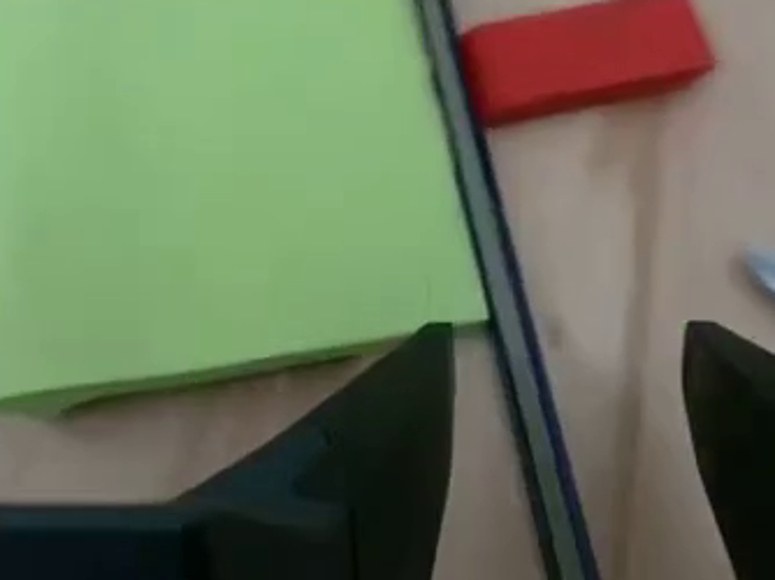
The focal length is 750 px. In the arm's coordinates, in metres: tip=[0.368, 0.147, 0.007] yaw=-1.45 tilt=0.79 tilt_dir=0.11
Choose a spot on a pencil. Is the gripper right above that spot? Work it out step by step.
Pencil: at (490, 254)
Spot straight below the gripper: (557, 376)
Error right in the picture: about -0.011 m
Error up in the picture: about 0.020 m
Picture right, in the arm's axes = (cos(yaw), sin(yaw)) = (cos(-1.45), sin(-1.45)) = (0.121, -0.993)
Picture up, in the arm's axes = (-sin(yaw), cos(yaw)) = (0.993, 0.121)
Move = error right * picture right + error up * picture up = -0.011 * (0.121, -0.993) + 0.020 * (0.993, 0.121) = (0.019, 0.013) m
Target = tip + move = (0.368, 0.147) + (0.019, 0.013) = (0.387, 0.160) m
Length of the move = sqrt(0.019^2 + 0.013^2) = 0.023 m
Lined up (within 0.02 m)? 0.023 >= 0.02, so no
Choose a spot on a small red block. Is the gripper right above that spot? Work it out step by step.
Small red block: at (588, 52)
Spot straight below the gripper: (557, 376)
Error right in the picture: about 0.007 m
Error up in the picture: about 0.062 m
Picture right, in the arm's axes = (cos(yaw), sin(yaw)) = (cos(-1.45), sin(-1.45)) = (0.121, -0.993)
Picture up, in the arm's axes = (-sin(yaw), cos(yaw)) = (0.993, 0.121)
Move = error right * picture right + error up * picture up = 0.007 * (0.121, -0.993) + 0.062 * (0.993, 0.121) = (0.062, 0.001) m
Target = tip + move = (0.368, 0.147) + (0.062, 0.001) = (0.430, 0.148) m
Length of the move = sqrt(0.062^2 + 0.001^2) = 0.062 m
Lined up (within 0.02 m)? 0.062 >= 0.02, so no
